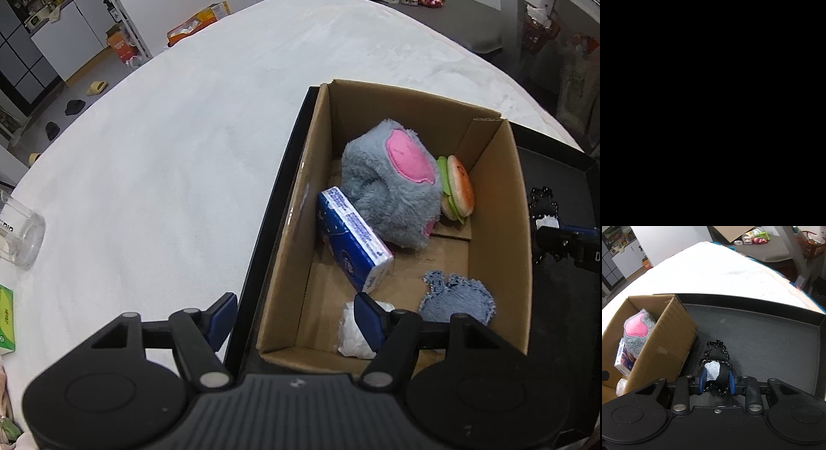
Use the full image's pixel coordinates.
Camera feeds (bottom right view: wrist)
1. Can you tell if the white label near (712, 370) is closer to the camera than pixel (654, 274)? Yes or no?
Yes
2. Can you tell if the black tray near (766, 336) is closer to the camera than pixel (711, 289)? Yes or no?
Yes
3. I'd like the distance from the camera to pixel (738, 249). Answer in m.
Approximately 0.487 m
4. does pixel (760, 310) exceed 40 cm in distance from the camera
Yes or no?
No
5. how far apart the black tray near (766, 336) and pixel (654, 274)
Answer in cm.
Approximately 59.2 cm
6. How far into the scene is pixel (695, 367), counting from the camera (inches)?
Approximately 8.3 in
